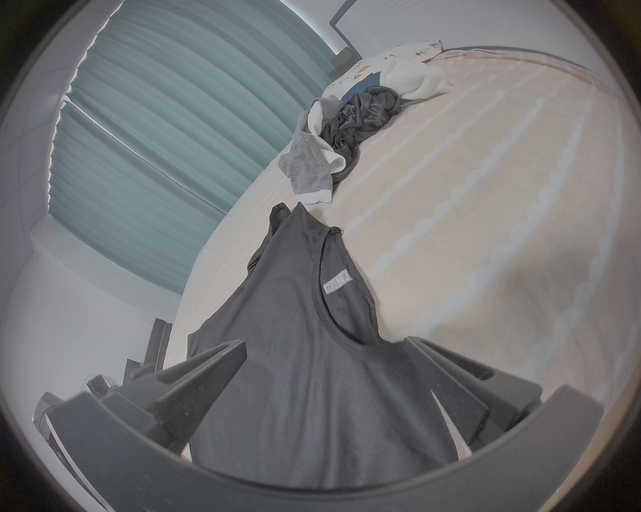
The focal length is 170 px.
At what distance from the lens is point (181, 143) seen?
1.038 meters

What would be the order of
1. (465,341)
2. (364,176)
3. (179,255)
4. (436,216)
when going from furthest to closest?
(179,255) → (364,176) → (436,216) → (465,341)

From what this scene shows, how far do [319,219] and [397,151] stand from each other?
0.589 feet

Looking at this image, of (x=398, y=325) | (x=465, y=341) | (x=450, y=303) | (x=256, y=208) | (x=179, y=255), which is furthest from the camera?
(x=179, y=255)

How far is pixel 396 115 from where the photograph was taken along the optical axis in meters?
0.311

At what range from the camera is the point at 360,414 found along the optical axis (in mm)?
108

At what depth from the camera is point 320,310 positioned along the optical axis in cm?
19.5

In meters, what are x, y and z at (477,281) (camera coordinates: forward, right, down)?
(0.107, 0.125, 0.020)

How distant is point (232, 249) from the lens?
1.935 ft

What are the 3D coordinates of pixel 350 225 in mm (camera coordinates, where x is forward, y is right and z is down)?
(239, 43, -43)

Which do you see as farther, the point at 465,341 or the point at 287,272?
the point at 287,272

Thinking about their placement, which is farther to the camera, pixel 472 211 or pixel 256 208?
pixel 256 208

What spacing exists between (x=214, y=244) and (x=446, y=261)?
3.731 feet

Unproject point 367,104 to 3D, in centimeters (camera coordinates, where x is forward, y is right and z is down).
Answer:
(27.6, 9.8, -31.2)

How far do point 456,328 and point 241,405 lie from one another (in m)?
0.292

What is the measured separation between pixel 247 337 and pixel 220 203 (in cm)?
163.4

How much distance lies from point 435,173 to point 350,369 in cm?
24.1

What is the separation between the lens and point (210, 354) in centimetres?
6.6

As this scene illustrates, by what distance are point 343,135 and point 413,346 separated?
1.279 ft

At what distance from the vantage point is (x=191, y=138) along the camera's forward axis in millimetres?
1045

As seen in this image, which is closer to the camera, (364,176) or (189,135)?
(364,176)

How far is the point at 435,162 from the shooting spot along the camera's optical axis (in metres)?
0.186

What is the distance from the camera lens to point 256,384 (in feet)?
0.650
